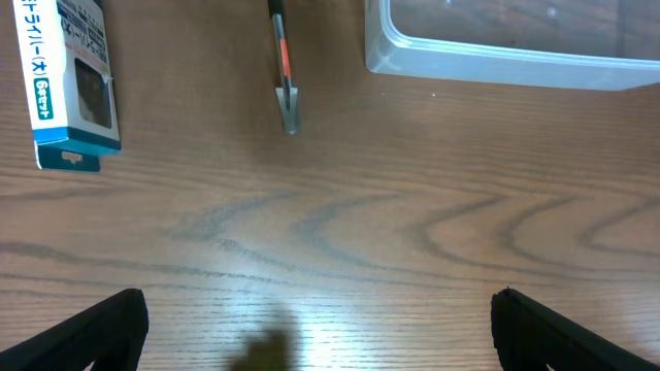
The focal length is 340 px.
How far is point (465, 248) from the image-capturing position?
34.2 cm

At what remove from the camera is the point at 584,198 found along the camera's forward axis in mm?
363

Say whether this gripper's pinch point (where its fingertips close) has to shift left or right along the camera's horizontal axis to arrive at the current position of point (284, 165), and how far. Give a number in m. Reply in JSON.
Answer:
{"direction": "left", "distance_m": 0.045}

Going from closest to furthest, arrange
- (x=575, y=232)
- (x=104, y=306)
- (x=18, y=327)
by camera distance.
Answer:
(x=104, y=306), (x=18, y=327), (x=575, y=232)

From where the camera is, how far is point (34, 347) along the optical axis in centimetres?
6.1

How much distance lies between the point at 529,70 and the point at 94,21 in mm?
363

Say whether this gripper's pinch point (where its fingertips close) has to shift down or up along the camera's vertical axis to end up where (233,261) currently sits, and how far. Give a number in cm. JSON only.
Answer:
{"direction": "down", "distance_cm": 3.5}

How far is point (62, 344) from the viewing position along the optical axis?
0.063 m

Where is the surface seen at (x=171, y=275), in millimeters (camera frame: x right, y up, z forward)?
(-145, -81, 299)

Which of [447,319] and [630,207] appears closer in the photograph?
[447,319]

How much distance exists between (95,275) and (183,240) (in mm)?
79

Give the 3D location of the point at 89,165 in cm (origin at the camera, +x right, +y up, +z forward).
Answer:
(-20.1, 1.7, 27.4)

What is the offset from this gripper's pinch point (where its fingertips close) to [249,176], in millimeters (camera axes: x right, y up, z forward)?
(-76, 42, 215)

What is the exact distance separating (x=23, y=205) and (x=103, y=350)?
29.5 centimetres

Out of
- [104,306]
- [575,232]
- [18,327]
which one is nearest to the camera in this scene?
[104,306]

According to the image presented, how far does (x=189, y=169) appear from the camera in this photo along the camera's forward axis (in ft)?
0.990

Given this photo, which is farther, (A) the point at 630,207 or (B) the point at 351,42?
(A) the point at 630,207

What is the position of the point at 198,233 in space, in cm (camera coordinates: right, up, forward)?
(-12.2, -4.3, 30.3)

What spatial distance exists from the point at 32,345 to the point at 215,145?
0.258m

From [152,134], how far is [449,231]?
297 millimetres

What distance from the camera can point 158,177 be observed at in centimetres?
29.8

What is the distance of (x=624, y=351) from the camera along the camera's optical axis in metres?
0.063

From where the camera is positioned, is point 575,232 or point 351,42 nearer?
point 351,42

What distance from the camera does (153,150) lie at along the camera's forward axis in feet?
0.975

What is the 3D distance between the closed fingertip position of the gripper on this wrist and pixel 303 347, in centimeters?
25.4

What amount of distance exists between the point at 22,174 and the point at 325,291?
0.282 m

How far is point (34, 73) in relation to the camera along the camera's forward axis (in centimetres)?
21.6
